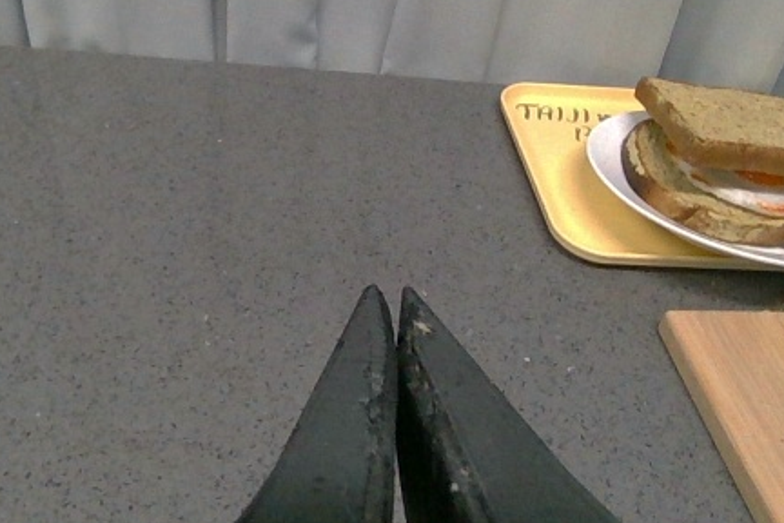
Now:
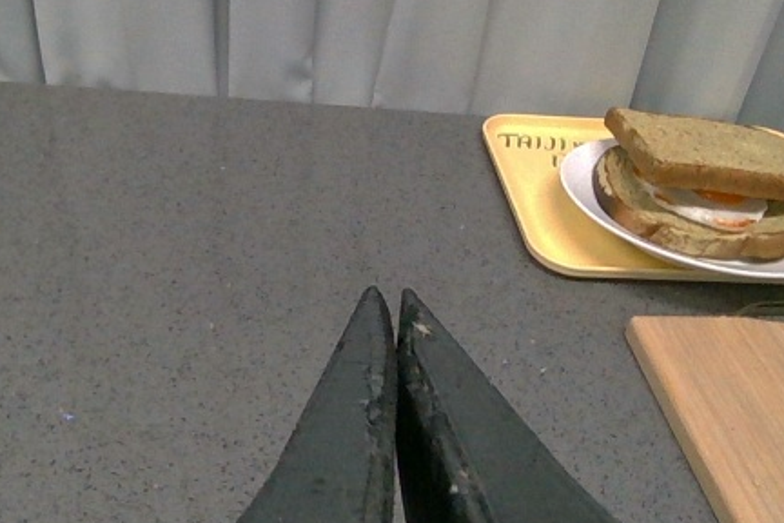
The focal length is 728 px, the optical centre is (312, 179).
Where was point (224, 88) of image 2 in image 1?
[221, 51]
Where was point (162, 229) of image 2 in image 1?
[153, 208]
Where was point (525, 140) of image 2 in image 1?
[546, 111]
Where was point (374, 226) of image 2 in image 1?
[384, 205]
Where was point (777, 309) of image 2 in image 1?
out of view
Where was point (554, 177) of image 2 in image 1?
[579, 153]
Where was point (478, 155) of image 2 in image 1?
[495, 127]
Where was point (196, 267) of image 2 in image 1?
[190, 251]
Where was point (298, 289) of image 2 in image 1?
[301, 276]
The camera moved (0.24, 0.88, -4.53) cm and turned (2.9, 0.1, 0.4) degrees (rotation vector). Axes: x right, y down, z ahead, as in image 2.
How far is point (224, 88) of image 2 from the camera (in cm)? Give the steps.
In image 1: (221, 51)
Lens distortion: small
With the camera's turn undone = (221, 51) rotated by (-2.9, -0.1, -0.4) degrees = (220, 89)
Disparity in x = 220 - 224 = -4 px, too small to triangulate
Depth ≈ 73.2 cm
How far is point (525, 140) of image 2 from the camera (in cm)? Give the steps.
In image 1: (546, 111)
Lens distortion: small
With the camera's turn undone = (546, 111) rotated by (-2.9, -0.1, -0.4) degrees = (543, 146)
Disparity in x = 543 - 525 = 18 px
Pixels from centre = 543 - 312 = 231 px
Depth = (focal length * move right - pixels from centre * move ahead) / disparity = (728 * 0.24 - 231 * (-4.53)) / 18 = (174.72 - (-1046.43)) / 18 = 1221.15 / 18 = 67.8 cm
